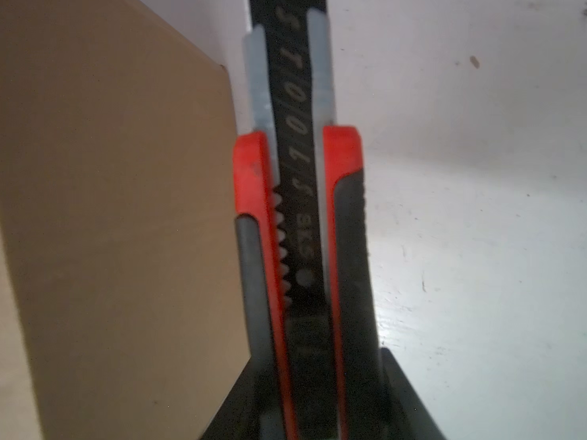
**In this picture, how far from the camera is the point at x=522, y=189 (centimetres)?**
about 18.5 centimetres

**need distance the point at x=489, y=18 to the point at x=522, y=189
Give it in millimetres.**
about 121 millimetres

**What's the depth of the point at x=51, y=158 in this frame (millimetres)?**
about 96 millimetres

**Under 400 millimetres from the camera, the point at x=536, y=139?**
yes

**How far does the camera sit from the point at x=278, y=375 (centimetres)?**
about 6.3 centimetres

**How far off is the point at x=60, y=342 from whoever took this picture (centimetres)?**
about 9.7 centimetres

